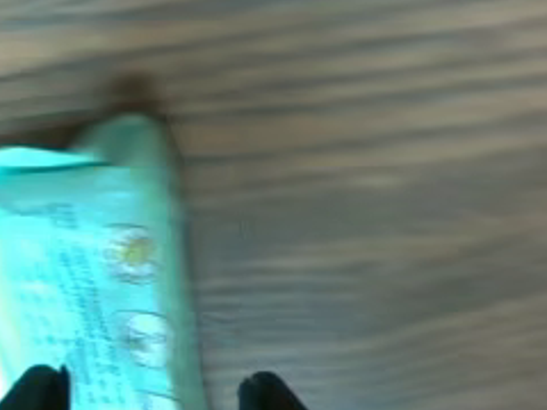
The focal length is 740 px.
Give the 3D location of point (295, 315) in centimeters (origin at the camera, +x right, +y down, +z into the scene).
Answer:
(0.5, 2.6, 18.5)

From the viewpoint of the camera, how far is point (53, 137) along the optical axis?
0.552 feet

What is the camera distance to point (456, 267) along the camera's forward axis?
0.18m

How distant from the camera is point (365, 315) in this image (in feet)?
0.61

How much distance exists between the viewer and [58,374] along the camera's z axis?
0.09m

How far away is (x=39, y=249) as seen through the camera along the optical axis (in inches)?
5.95

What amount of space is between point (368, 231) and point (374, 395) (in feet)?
0.14

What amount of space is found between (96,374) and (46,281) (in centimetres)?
2.3

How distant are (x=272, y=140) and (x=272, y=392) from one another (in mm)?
94

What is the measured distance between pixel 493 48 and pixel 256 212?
65 millimetres

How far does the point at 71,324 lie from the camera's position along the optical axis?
0.511ft

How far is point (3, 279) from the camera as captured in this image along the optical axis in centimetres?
15.3

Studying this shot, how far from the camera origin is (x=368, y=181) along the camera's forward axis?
178 mm

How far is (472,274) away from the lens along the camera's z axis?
0.610ft

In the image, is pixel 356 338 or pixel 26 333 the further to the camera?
pixel 356 338

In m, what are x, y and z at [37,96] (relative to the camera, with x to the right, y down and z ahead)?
(-0.055, -0.025, 0.166)

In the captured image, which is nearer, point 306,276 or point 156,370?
point 156,370

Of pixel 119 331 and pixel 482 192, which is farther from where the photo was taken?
pixel 482 192

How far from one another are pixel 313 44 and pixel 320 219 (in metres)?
0.04

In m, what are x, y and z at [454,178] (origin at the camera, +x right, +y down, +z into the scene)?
(0.041, -0.007, 0.180)

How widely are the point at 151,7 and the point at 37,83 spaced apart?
0.03m
